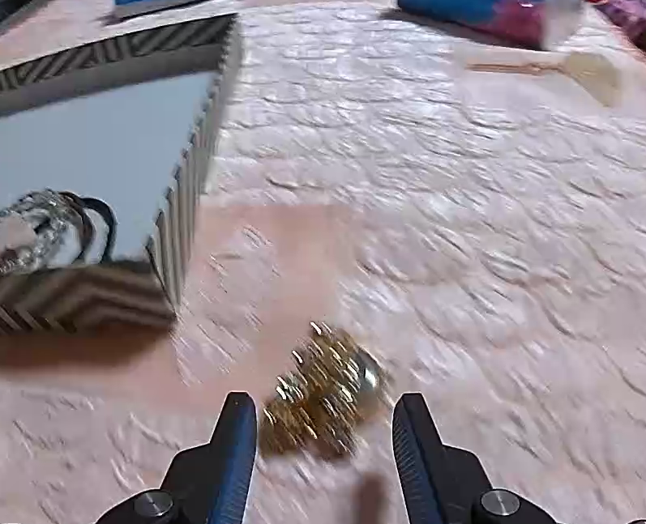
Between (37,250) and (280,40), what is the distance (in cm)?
24.0

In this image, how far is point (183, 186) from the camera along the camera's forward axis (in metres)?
0.184

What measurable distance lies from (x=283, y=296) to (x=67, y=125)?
0.219 metres

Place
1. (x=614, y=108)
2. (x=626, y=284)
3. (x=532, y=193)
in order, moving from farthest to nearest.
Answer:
1. (x=614, y=108)
2. (x=532, y=193)
3. (x=626, y=284)

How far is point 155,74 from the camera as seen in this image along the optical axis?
322 mm

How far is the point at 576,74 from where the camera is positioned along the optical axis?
28.1 cm

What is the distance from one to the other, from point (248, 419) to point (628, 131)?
25.5 centimetres

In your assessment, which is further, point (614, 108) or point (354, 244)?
point (614, 108)

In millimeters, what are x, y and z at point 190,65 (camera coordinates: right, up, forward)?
(-91, 137, 319)

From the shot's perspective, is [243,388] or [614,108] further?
[614,108]

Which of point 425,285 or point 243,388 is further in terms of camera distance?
point 425,285

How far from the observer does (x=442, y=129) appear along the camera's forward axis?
0.248m

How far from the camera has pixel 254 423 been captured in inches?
4.66

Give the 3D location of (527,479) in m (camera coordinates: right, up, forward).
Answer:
(0.059, -0.062, 0.125)

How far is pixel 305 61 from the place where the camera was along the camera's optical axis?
1.048 feet

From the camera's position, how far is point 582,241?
186 millimetres

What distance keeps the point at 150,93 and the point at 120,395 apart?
221 mm

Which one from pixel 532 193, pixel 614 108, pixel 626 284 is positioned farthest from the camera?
pixel 614 108

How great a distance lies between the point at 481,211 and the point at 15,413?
0.661ft

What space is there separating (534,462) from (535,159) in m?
0.152

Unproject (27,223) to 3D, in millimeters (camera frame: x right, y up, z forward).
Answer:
(-145, 20, 215)

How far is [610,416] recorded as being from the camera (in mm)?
134

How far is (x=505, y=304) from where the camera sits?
169 millimetres
